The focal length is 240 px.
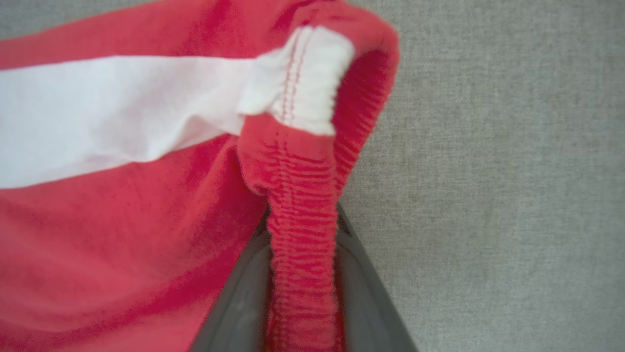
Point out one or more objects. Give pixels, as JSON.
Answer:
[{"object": "bunched waistband", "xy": [302, 273]}]

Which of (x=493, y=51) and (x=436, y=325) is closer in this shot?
(x=493, y=51)

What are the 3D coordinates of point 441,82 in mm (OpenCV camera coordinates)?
(50, -36, 92)

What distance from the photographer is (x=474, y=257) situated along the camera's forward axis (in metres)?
0.102

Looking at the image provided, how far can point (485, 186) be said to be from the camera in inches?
3.79

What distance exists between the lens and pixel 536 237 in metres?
0.099

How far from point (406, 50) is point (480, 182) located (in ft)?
0.198

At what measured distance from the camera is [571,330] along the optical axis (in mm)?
106

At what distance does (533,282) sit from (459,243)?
4.2 cm

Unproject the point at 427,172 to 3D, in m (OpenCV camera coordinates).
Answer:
(0.047, -0.001, 0.096)

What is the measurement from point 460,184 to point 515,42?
59 millimetres

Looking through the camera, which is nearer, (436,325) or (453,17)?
(453,17)

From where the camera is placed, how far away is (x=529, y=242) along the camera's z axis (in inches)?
3.93

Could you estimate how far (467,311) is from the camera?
10.7cm

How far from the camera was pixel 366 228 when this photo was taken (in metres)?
0.101

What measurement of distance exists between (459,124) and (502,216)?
43 millimetres

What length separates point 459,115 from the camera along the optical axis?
9.3 cm
